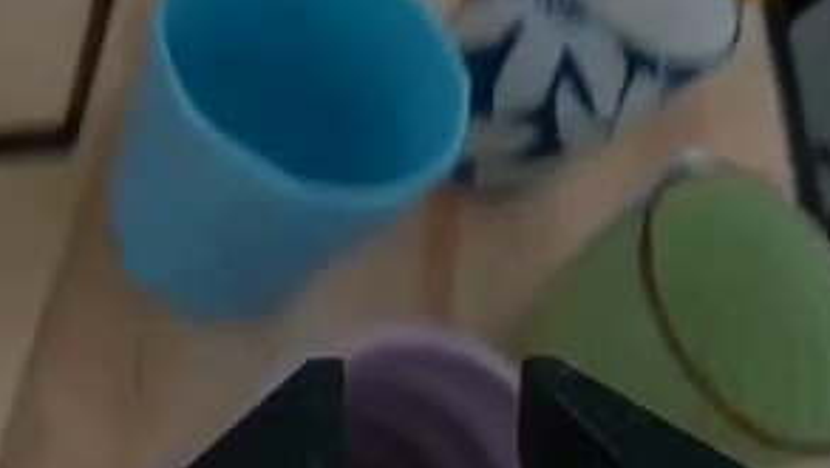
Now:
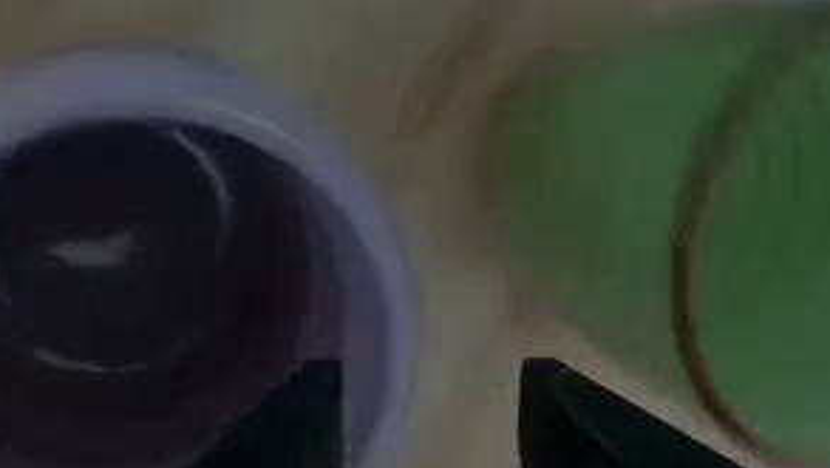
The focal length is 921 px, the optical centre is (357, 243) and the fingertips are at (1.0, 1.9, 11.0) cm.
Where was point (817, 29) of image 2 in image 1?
[651, 205]
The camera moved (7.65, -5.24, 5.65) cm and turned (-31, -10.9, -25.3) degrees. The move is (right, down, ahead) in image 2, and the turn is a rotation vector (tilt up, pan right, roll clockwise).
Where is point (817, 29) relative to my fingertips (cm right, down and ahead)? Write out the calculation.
In image 1: (651, 205)
Lens distortion: small
Without the rotation = (651, 205) rotated by (31, 10.9, 25.3) degrees = (1031, -150)
Parallax in x = 1031 - 817 = 214 px
Pixels from centre = 1031 - 357 = 674 px
Depth = (focal length · move right - pixels from centre · move ahead) / parallax = (921 · 7.65 - 674 · 5.65) / 214 = (7045.65 - 3808.1) / 214 = 3237.55 / 214 = 15.1 cm
Right of the camera = (x - centre x) · depth / focal length = (817 - 357) · 15.1 / 921 = 7.5 cm
Down from the camera = (y - centre y) · depth / focal length = (29 - 243) · 15.1 / 921 = -3.5 cm
From the fingertips = (right, down, depth) - fingertips = (7.5, -3.5, 15.1) - (1.0, 1.9, 11.0) = (6.5, -5.4, 4.1) cm
Between the fingers? no
